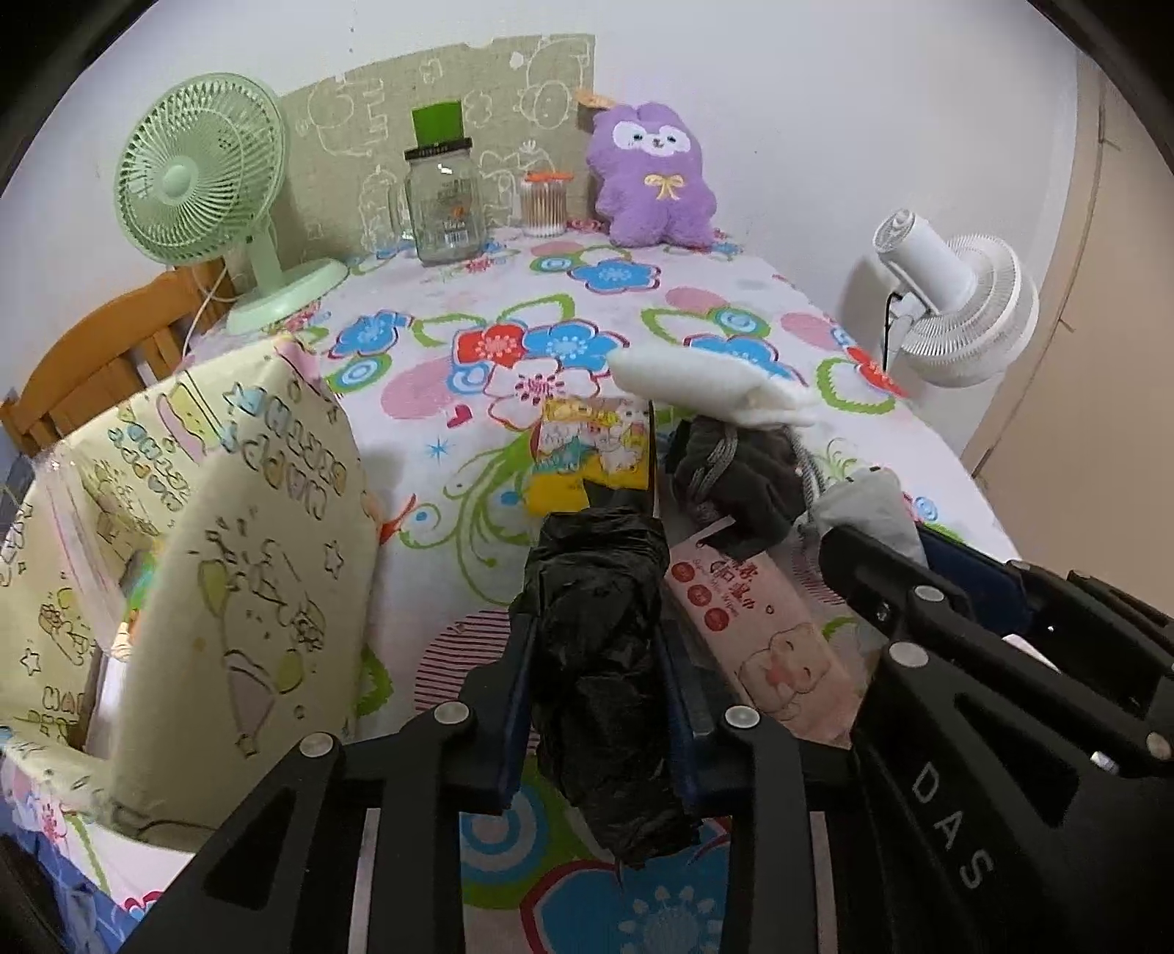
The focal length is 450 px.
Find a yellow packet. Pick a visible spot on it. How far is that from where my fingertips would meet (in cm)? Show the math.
Where the fingertips would meet: at (590, 631), depth ≈ 13.1 cm
Yellow packet: at (588, 456), depth ≈ 18.1 cm
Forward = object depth − fingertip depth = 18.1 − 13.1 = 5.0 cm
Right of the fingertips ≈ -0.1 cm
Down from the fingertips ≈ -5.8 cm
Distance = √(forward² + right² + down²) = √(5.0² + (-0.1)² + (-5.8)²) = 7.7 cm
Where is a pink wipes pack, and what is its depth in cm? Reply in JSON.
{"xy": [764, 632], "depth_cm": 14.3}
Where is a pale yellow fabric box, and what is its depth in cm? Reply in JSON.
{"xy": [221, 551], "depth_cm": 7.7}
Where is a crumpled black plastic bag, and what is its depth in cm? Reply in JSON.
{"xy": [599, 661], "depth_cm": 10.1}
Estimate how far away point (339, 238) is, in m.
0.475
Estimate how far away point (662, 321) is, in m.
0.309
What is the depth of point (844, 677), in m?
0.135
